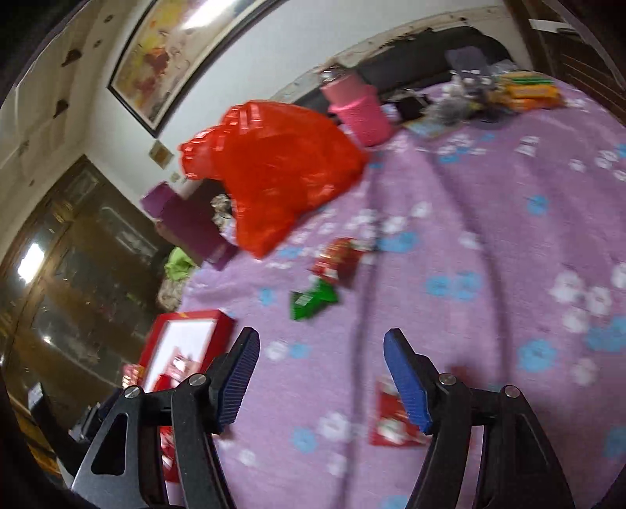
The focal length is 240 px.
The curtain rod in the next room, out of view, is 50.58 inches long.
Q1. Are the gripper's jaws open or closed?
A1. The gripper is open, with a wide gap between its jaws.

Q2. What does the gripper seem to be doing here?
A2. It seems to be reaching for small shiny wrapped items on a flowery purple cloth, perhaps to gather them up.

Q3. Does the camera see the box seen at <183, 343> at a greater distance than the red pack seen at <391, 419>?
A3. Yes

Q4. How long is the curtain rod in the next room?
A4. The curtain rod is 50.58 inches long.

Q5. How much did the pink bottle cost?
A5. Can't tell from the photo.

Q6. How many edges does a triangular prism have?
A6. A triangular prism has nine edges.

